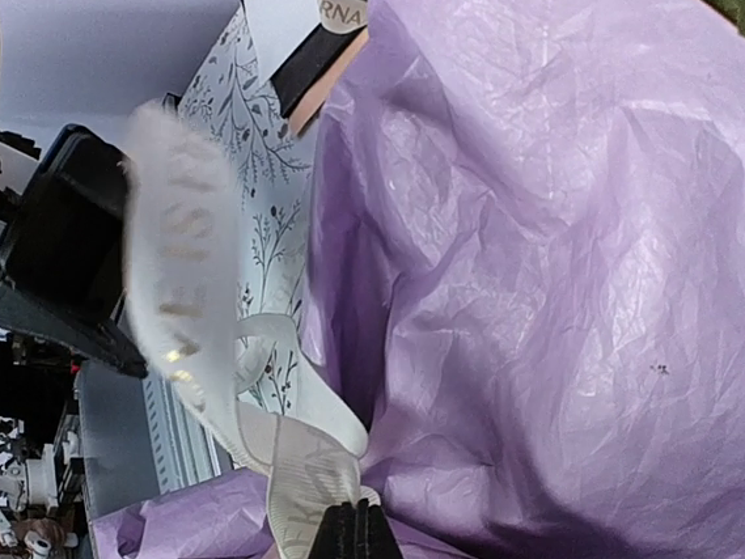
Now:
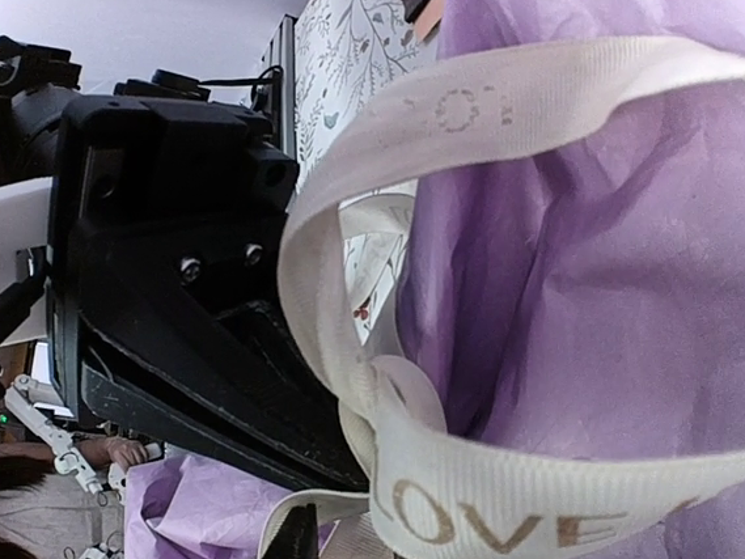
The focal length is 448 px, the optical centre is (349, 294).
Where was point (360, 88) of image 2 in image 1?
[244, 174]
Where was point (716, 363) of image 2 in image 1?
[500, 364]
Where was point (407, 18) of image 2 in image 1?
[283, 115]
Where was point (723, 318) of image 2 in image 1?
[499, 338]
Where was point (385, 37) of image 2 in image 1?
[264, 128]
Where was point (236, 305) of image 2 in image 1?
hidden
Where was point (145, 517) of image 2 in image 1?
[123, 554]
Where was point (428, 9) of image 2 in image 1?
[301, 107]
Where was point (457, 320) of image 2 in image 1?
[341, 362]
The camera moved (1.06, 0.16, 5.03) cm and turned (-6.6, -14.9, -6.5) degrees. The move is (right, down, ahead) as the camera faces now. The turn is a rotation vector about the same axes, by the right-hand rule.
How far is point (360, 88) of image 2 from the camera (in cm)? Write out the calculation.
Same point in image 1: (244, 174)
Lens distortion: too large to triangulate
Depth ≈ 26.9 cm
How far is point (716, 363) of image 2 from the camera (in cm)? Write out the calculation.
Same point in image 1: (500, 364)
Lens distortion: too large to triangulate
Depth ≈ 5.2 cm
